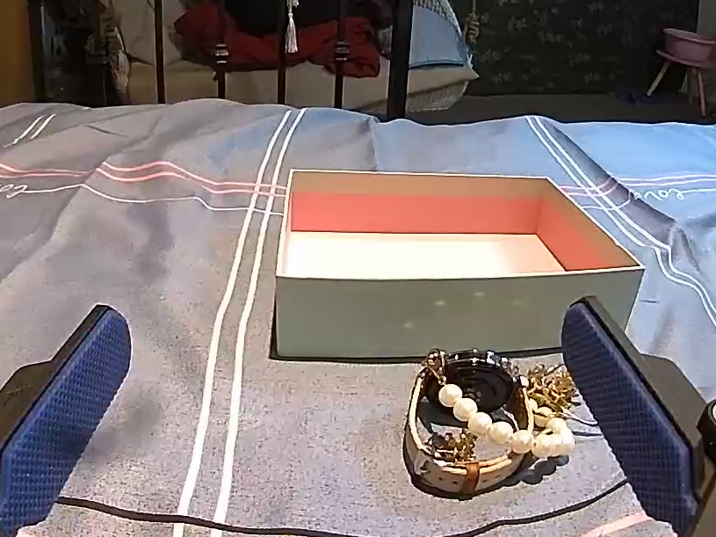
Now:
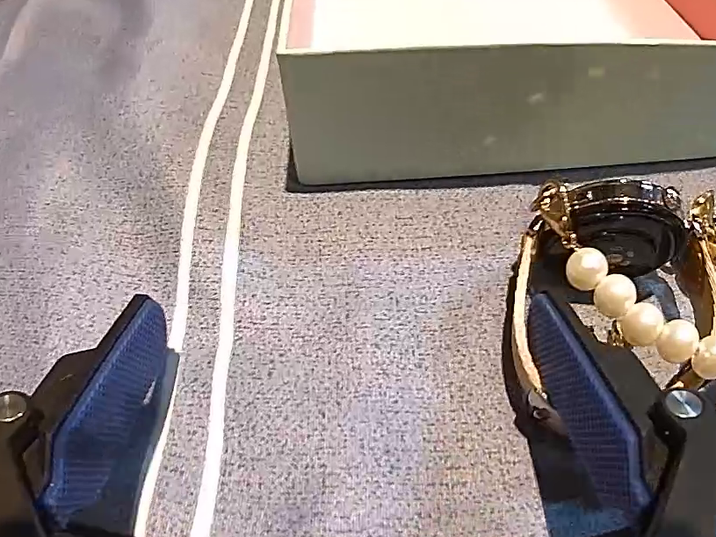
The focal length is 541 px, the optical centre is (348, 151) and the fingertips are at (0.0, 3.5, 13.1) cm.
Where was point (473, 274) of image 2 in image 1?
[381, 407]
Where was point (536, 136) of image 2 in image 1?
[426, 333]
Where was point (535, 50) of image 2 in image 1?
[441, 282]
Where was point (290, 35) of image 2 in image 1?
[272, 264]
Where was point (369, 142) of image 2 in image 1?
[324, 333]
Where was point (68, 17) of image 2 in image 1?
[105, 223]
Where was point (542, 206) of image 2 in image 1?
[424, 369]
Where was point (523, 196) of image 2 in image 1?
[417, 369]
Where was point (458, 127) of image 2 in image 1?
[384, 324]
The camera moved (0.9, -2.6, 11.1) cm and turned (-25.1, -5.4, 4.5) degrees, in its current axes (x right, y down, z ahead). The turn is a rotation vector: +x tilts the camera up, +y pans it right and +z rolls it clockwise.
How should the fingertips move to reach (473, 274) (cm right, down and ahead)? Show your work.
Match in image 1: (381, 407)
Lens distortion: too large to triangulate
Depth ≈ 14.2 cm
Right of the camera ≈ 3.4 cm
Down from the camera ≈ 3.4 cm
From the fingertips = (right, down, depth) − fingertips = (3.4, 3.4, 14.2) − (0.0, 3.5, 13.1) = (3.4, -0.1, 1.1) cm
Between the fingers? maybe
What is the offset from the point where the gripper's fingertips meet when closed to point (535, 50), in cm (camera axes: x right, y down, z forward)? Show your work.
Match in image 1: (441, 282)
Lens distortion: too large to triangulate
Depth ≈ 13.6 cm
Right of the camera ≈ 5.0 cm
Down from the camera ≈ -2.7 cm
From the fingertips = (right, down, depth) − fingertips = (5.0, -2.7, 13.6) − (0.0, 3.5, 13.1) = (5.0, -6.2, 0.5) cm
Between the fingers? no
